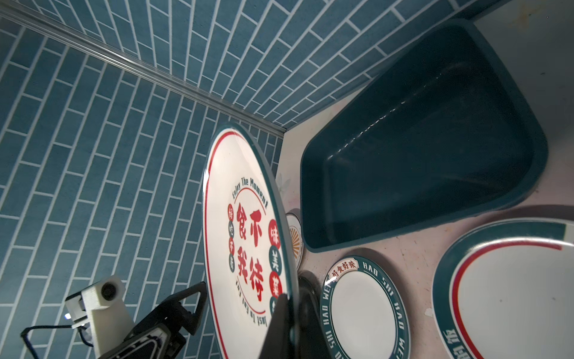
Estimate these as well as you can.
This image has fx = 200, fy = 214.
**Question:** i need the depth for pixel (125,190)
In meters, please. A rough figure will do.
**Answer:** 0.62 metres

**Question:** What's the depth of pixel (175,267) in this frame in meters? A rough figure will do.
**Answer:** 0.66 metres

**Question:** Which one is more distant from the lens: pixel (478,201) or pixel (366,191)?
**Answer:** Pixel (366,191)

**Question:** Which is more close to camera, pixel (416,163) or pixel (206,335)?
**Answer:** Pixel (416,163)

